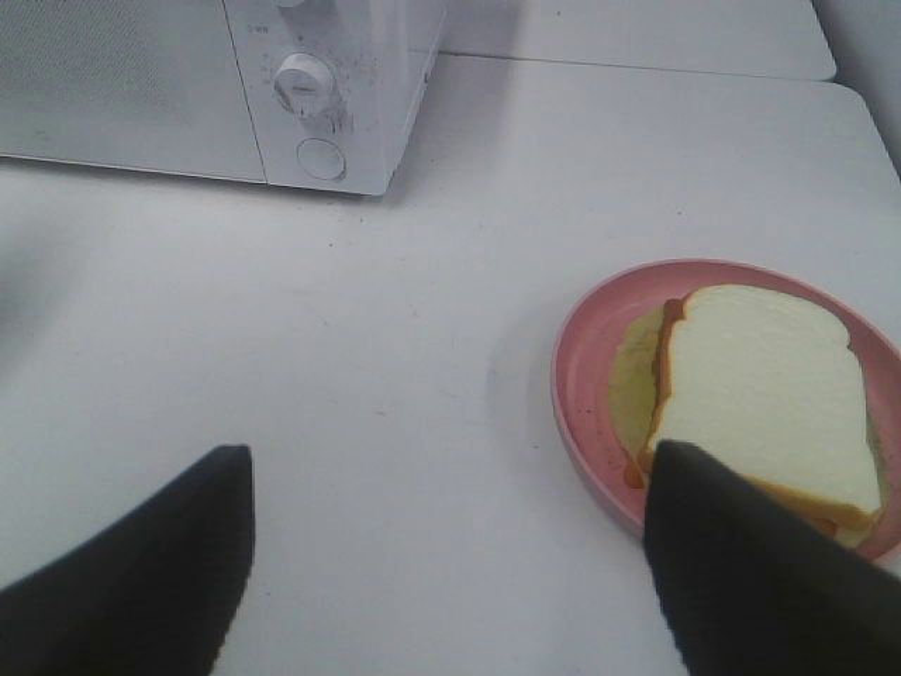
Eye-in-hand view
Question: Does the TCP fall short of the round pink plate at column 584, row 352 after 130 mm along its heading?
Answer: yep

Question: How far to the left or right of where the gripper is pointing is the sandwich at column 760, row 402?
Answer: right 162 mm

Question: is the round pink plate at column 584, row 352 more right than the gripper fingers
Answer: yep

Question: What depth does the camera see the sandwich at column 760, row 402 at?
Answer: 360 mm

